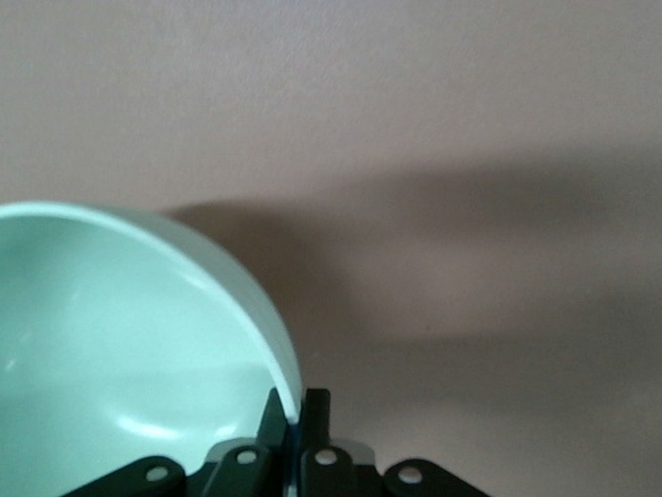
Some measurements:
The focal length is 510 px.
Query: Kindly provide the distance between the bowl at <83, 351> and point <441, 301>. Report lengths in meters.
Result: Around 0.138 meters.
Query: I want to know how far the bowl at <83, 351> is from the camera. Report lengths in meters.
Result: Around 0.193 meters.
Query: From this vantage point, how far off is point <441, 301>? Report lengths in meters.
Result: Around 0.203 meters.
Query: Which is nearer in depth, point <525, 129> or point <637, 468>?
Result: Point <525, 129>.
Query: Point <91, 127> is less than 0.1 meters from camera, true?
Result: No.
Query: Can you tell if point <492, 364> is more than 0.1 meters away from the camera?
Result: Yes.
